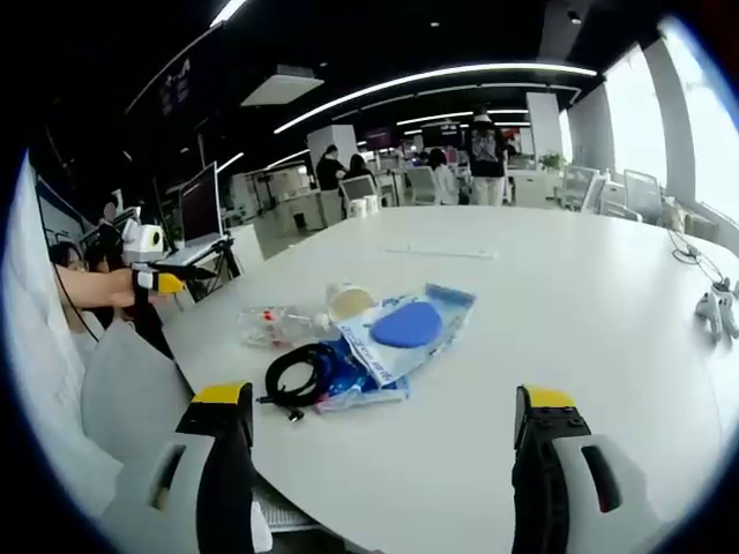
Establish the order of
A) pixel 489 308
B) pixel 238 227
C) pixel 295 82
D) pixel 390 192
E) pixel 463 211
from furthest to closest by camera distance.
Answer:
1. pixel 390 192
2. pixel 295 82
3. pixel 238 227
4. pixel 463 211
5. pixel 489 308

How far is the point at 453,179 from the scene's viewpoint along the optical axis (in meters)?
2.89

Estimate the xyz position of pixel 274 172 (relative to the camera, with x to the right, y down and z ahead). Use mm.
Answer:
(-2404, -2424, 4689)

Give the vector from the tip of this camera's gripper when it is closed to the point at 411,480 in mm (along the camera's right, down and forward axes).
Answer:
(15, 122, 34)

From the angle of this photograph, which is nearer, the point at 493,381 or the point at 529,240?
the point at 493,381

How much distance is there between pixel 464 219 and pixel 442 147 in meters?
2.85

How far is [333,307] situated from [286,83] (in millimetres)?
3457

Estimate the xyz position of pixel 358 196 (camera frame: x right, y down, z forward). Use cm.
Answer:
(-30.3, -109.2, 302.7)

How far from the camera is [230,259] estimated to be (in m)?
0.79

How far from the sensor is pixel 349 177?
3060 mm

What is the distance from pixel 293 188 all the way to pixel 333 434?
558.4 centimetres

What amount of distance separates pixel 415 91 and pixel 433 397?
5636mm

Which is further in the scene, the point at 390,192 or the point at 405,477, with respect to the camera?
the point at 390,192

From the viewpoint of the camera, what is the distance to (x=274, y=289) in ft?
1.91

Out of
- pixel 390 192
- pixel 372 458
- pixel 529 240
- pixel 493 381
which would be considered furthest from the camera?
pixel 390 192

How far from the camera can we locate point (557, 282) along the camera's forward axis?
15.32 inches

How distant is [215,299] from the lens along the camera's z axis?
0.60 m

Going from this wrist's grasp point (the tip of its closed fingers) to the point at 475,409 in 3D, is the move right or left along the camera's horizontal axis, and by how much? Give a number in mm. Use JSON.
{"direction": "right", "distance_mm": 87}

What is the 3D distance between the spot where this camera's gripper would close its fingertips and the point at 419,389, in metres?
0.15

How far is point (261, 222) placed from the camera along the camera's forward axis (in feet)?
15.34

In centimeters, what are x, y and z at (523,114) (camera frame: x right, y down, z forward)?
(325.0, -381.8, 392.2)

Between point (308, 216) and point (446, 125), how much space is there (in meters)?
3.06

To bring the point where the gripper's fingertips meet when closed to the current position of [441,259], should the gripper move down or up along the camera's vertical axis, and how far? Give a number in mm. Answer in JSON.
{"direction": "up", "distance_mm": 108}

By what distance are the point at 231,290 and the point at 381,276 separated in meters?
0.47

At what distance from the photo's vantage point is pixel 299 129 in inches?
185.71

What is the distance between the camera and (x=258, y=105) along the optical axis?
9.520 ft
